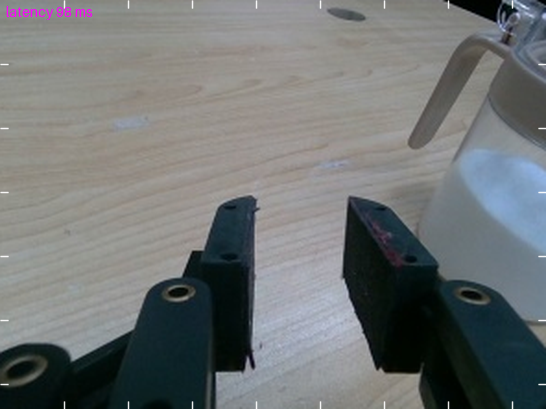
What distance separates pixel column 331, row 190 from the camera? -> about 22.2 cm
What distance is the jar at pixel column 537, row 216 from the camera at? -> about 15.0 cm
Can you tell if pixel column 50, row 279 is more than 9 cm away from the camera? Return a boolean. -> true
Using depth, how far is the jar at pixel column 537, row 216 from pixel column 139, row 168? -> about 18.1 cm
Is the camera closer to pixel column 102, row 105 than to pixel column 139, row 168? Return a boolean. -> false
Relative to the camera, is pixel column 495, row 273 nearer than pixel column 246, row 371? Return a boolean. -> false
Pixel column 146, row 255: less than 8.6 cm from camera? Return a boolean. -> false
